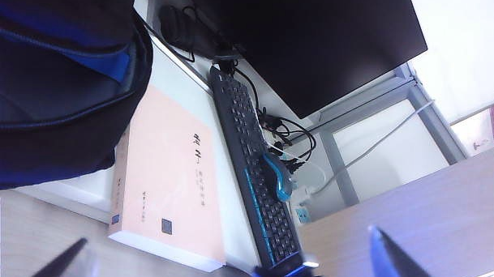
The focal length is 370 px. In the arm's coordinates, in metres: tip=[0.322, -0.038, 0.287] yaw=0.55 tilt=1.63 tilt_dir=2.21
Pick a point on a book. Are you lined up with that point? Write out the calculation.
Book: pixel (166, 183)
Where the gripper would land, going straight down: below the image
Gap right in the image ~ 0.097 m
Gap up in the image ~ 0.276 m
Image right, in the arm's axes = (cos(yaw), sin(yaw)) = (cos(0.55), sin(0.55)) = (0.853, 0.523)
Image up, in the arm's axes = (-sin(yaw), cos(yaw)) = (-0.523, 0.853)
Move = gap right * image right + gap up * image up = 0.097 * (0.853, 0.523) + 0.276 * (-0.523, 0.853) = (-0.062, 0.286) m
New position = tip + move = (0.322, -0.038) + (-0.062, 0.286) = (0.260, 0.248) m
Distance to move = sqrt((-0.062)**2 + 0.286**2) = 0.293 m
Lined up (within 0.02 m)? 0.293 >= 0.02, so no
